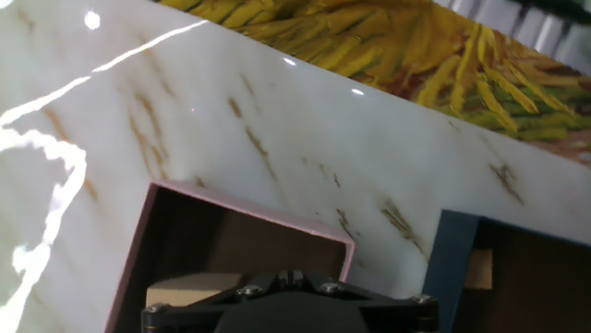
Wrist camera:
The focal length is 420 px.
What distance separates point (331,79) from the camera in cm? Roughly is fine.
35
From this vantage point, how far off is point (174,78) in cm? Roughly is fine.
35
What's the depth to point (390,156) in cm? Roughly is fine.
35
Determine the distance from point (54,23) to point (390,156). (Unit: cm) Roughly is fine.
31
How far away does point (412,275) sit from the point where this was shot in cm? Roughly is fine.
35
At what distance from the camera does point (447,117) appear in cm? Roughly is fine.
35
